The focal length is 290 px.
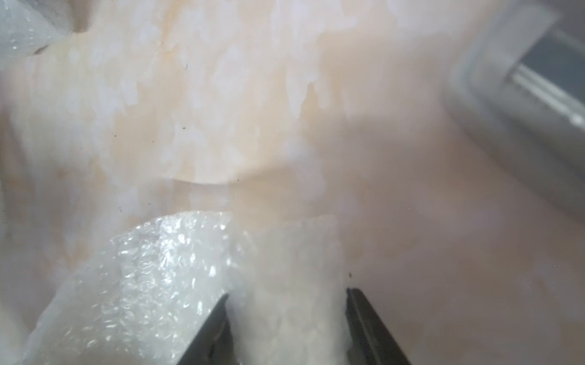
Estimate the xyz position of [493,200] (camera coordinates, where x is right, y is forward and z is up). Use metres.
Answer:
(0.059, 0.086, -0.004)

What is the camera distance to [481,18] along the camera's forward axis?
3.26 inches

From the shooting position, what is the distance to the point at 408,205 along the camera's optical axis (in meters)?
0.098

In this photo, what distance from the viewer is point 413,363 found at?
10.0cm

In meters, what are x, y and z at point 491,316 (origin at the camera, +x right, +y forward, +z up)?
(0.058, 0.088, -0.036)

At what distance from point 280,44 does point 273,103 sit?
24 millimetres

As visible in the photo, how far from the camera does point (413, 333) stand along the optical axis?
10.0 centimetres

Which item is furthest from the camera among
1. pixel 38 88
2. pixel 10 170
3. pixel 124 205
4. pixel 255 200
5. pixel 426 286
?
pixel 10 170

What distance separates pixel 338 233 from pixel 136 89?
0.487 feet

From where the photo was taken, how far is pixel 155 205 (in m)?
0.167

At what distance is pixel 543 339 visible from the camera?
0.272 ft

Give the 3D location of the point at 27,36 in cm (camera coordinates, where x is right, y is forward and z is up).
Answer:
(-17.3, 17.7, 8.9)

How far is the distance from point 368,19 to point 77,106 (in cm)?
21.9

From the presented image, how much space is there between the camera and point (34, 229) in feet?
0.821

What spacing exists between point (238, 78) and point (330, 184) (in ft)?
0.214

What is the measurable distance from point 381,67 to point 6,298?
1.249 feet

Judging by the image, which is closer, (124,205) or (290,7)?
(290,7)

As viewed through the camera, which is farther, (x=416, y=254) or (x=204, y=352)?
(x=416, y=254)

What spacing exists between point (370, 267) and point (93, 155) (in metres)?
0.197

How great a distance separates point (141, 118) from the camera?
171mm

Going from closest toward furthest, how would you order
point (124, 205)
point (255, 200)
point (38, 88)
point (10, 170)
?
1. point (255, 200)
2. point (124, 205)
3. point (38, 88)
4. point (10, 170)

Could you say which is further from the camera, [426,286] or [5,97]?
[5,97]

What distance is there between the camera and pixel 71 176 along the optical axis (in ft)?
0.711
